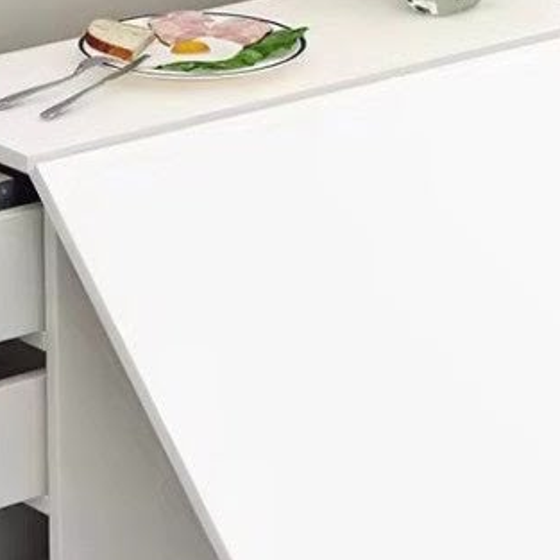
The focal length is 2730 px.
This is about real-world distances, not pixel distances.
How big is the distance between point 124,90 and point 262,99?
0.15 meters

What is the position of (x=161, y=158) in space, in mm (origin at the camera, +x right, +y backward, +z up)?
(-116, -2686, 120)

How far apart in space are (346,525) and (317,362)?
0.17 metres

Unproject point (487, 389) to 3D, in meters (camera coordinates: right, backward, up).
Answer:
(0.21, -2.74, -0.11)

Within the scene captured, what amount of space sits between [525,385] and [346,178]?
278mm

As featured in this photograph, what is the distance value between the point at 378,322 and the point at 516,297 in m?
0.18

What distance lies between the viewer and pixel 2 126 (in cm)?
272

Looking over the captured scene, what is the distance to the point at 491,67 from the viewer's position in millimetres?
2969

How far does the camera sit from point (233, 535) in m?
2.51

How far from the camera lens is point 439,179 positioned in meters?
2.84

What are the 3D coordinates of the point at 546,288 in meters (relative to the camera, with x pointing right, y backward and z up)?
(0.28, -2.83, -0.01)

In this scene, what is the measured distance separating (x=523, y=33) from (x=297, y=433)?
64 centimetres

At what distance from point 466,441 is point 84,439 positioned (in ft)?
1.28

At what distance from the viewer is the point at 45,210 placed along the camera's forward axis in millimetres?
2652

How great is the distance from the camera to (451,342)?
274 cm

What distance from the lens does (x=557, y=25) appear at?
3056mm

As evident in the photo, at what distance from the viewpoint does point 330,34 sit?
3032 mm

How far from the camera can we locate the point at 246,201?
2.71 metres
